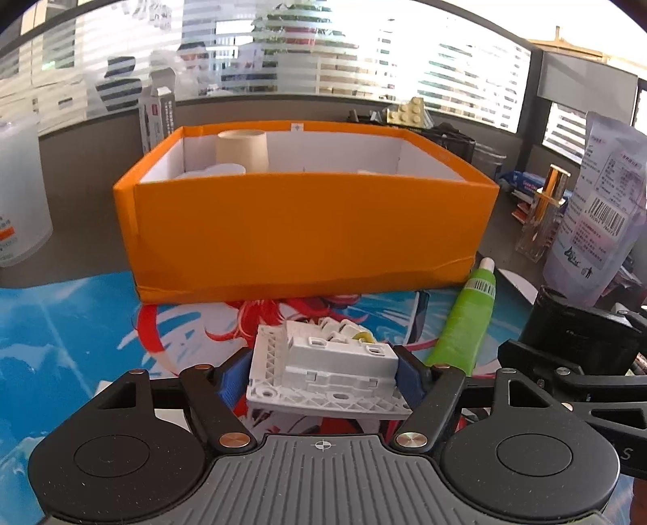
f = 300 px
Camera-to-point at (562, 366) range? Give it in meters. 0.104
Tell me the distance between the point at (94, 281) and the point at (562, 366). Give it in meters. 0.354
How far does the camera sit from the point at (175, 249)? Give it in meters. 0.185
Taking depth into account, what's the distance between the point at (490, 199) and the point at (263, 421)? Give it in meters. 0.225
